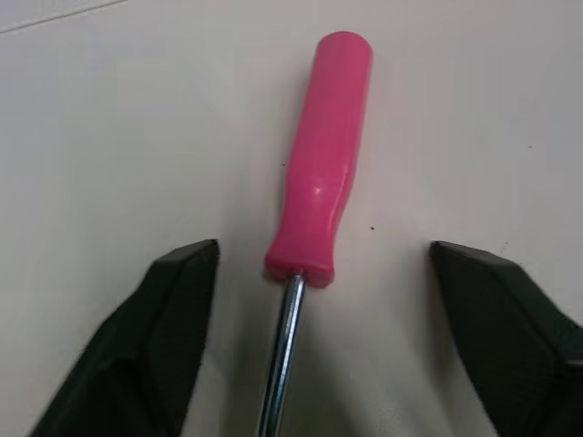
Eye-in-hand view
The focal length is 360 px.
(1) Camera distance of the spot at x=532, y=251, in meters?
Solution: 0.097 m
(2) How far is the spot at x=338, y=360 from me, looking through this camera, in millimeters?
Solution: 88 mm
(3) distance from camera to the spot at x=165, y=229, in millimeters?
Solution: 105 mm
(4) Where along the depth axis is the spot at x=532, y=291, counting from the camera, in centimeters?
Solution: 6.7 cm
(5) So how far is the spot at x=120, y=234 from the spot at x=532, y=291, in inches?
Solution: 4.1 in
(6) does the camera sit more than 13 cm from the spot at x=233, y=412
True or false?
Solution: False
